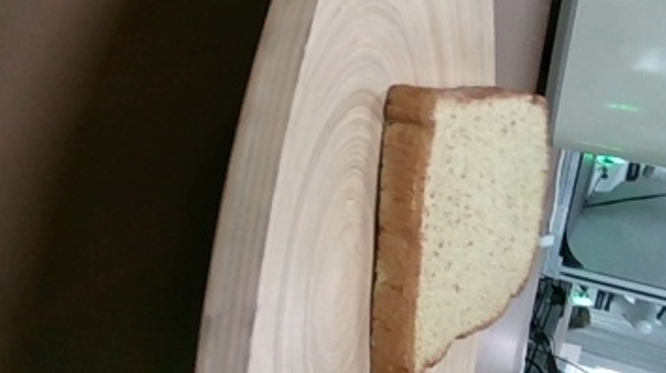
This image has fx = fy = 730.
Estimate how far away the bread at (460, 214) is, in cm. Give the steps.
Real size ≈ 9.3 cm
Endpoints: (451, 343), (470, 89)
Apparent size = √((470 - 451)² + (343 - 89)²) = 255 px
Depth = focal length × real size / apparent size = 730 × 9.3 / 255 = 26.6 cm
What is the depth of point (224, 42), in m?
0.195
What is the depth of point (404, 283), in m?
0.235
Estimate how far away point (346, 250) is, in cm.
21.7
